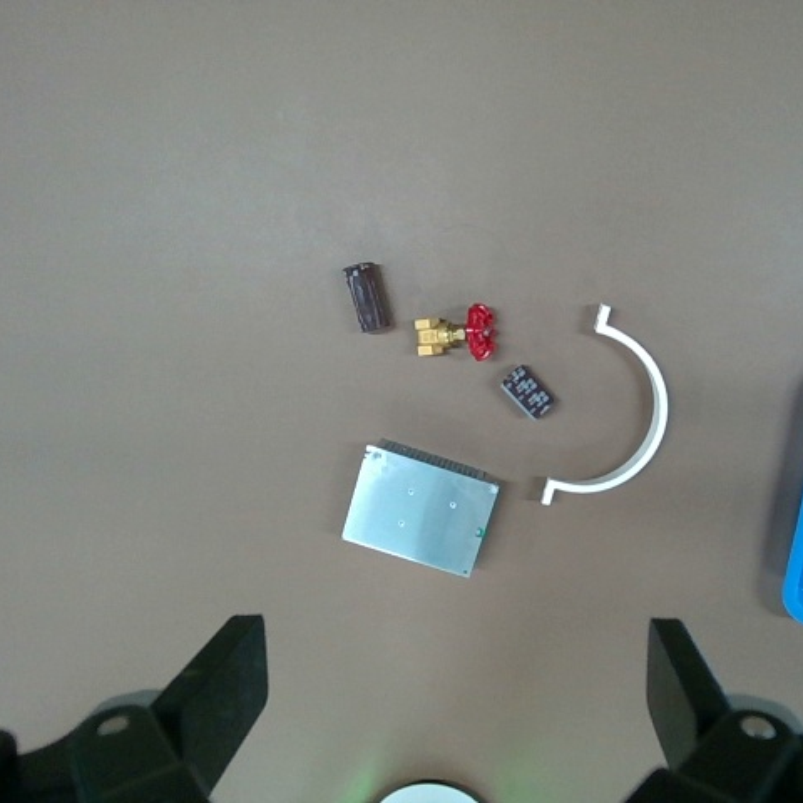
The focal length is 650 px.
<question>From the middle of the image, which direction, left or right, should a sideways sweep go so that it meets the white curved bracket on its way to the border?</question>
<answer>Right.</answer>
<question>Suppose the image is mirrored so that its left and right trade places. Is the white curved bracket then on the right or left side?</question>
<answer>Left.</answer>
